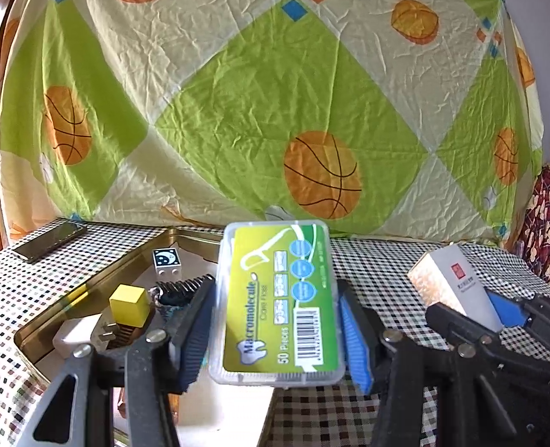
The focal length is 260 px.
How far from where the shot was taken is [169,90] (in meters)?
0.380

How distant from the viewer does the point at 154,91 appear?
37.8 centimetres

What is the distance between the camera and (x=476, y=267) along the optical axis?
43.6 centimetres

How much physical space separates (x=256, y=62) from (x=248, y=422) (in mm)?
477

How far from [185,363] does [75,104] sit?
0.531m

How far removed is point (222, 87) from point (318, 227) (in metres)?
0.367

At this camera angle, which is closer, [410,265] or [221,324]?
[221,324]

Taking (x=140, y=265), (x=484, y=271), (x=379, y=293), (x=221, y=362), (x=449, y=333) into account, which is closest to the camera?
(x=221, y=362)

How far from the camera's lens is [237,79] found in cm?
38.7

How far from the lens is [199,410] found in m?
0.149

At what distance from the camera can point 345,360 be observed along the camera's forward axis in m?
0.088

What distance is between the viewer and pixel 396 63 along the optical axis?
0.403m

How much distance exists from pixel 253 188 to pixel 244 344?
0.389 metres

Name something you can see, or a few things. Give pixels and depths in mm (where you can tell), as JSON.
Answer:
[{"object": "gold metal tray", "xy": [29, 343]}, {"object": "black comb", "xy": [178, 288], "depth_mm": 228}, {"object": "yellow cube", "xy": [129, 305], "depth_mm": 193}, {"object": "small printed block", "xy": [166, 260], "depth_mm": 292}, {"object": "white charger plug", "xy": [76, 335], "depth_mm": 150}, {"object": "clear green-labelled floss pick box", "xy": [277, 303]}]

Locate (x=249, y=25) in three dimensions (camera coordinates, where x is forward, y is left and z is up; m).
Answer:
(0.356, 0.044, 0.342)

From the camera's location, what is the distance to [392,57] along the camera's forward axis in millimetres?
399

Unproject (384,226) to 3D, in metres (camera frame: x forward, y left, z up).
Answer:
(0.514, -0.229, -0.007)

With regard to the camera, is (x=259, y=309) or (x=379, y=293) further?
(x=379, y=293)
